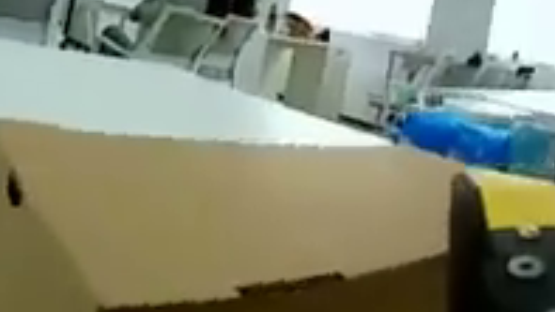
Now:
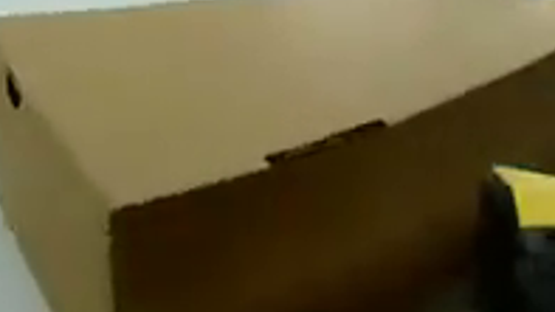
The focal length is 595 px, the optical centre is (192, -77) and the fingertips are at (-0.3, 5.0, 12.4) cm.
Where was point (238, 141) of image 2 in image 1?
[216, 271]
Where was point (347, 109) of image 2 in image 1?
[314, 258]
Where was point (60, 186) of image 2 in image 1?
[47, 280]
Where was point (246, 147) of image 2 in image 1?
[222, 278]
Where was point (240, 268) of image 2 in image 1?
out of view
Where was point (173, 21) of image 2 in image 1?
[159, 154]
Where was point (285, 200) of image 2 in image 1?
out of view
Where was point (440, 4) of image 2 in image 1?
[412, 175]
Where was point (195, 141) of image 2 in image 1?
[178, 264]
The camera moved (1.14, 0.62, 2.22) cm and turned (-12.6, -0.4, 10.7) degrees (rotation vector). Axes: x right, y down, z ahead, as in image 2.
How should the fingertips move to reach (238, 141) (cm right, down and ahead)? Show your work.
Same point in image 1: (216, 271)
Lens distortion: too large to triangulate
Depth by eye ≈ 14.0 cm
Right of the camera ≈ 1.1 cm
Down from the camera ≈ 5.4 cm
From the fingertips = (right, down, depth) − fingertips = (1.1, 5.4, 14.0) − (-0.3, 5.0, 12.4) = (1.4, 0.4, 1.6) cm
Between the fingers? no
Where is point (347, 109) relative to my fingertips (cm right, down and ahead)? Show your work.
Same point in image 1: (314, 258)
Lens distortion: too large to triangulate
Depth by eye ≈ 15.9 cm
Right of the camera ≈ 4.4 cm
Down from the camera ≈ 5.3 cm
From the fingertips = (right, down, depth) − fingertips = (4.4, 5.3, 15.9) − (-0.3, 5.0, 12.4) = (4.7, 0.3, 3.5) cm
Between the fingers? no
